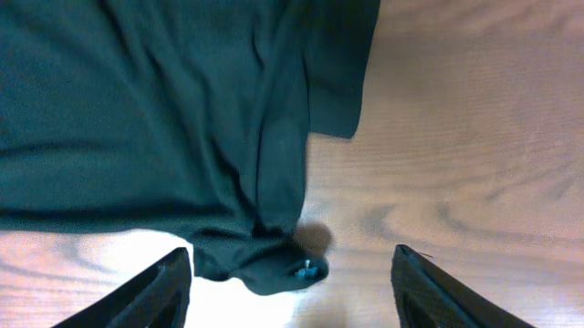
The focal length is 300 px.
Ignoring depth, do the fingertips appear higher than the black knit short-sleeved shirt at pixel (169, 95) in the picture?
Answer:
No.
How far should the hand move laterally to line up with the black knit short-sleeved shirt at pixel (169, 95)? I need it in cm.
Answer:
Left: 13 centimetres.
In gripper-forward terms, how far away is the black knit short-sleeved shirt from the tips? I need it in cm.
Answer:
Around 23 centimetres.
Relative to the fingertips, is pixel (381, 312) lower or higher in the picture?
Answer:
Lower.
